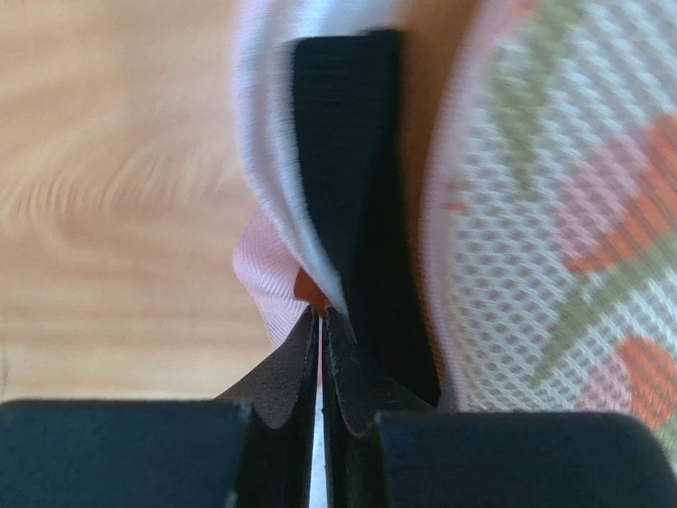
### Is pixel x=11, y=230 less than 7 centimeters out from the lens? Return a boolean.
False

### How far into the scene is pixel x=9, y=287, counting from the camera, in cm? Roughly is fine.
16 centimeters.

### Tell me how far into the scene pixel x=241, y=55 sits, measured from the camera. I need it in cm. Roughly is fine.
13 centimeters.

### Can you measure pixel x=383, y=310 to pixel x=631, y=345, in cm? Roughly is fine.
8 centimeters.

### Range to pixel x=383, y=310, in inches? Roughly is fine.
6 inches.

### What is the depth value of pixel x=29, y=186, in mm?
144 millimeters.

